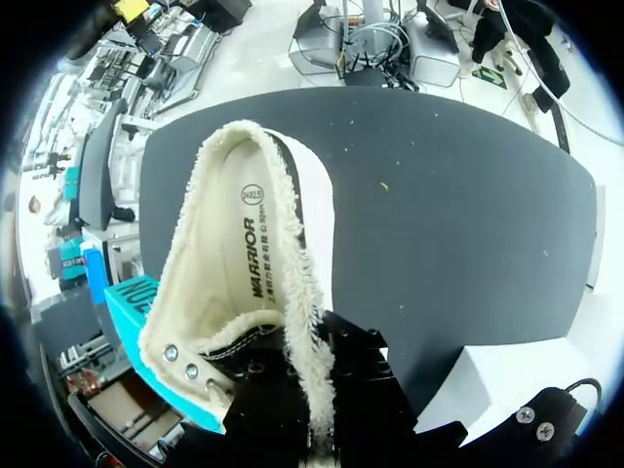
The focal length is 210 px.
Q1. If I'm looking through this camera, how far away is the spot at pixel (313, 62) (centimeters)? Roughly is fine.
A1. 70

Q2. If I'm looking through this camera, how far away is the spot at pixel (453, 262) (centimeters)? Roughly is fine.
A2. 24

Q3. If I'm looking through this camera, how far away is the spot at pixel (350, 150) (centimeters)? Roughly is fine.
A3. 26

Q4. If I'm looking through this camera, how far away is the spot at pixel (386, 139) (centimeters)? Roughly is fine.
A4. 24

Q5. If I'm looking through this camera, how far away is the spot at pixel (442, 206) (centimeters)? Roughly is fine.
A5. 24

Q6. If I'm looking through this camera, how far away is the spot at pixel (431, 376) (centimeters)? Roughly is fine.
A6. 27

